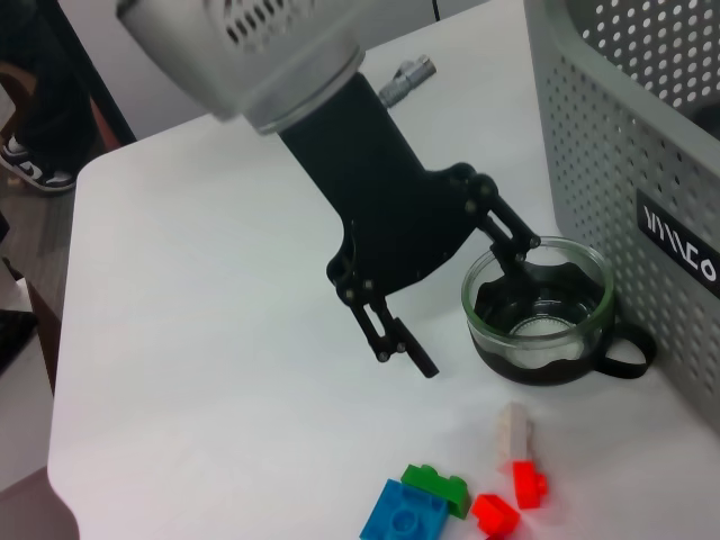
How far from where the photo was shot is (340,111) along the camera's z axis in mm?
254

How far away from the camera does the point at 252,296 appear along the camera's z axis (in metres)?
0.484

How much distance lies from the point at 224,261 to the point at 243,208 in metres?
0.065

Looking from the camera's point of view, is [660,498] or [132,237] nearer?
[660,498]

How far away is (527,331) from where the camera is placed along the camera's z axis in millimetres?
389

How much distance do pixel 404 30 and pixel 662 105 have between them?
2.051 feet

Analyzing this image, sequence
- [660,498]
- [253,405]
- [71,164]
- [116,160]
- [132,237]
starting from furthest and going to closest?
[71,164] > [116,160] > [132,237] > [253,405] > [660,498]

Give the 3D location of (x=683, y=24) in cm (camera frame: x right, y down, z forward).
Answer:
(19.1, -15.1, 41.5)

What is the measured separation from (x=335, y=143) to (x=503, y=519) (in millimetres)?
180

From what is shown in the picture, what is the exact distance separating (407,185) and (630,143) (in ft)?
0.299

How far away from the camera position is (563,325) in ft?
1.255

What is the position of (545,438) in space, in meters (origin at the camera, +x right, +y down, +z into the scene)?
(0.088, 0.082, 0.340)

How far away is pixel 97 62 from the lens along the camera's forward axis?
76.0cm

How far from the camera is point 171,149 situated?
680 millimetres

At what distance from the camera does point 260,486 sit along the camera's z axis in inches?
14.50

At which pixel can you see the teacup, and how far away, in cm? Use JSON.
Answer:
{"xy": [541, 314], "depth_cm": 39.2}

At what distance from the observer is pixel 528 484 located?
0.312 m
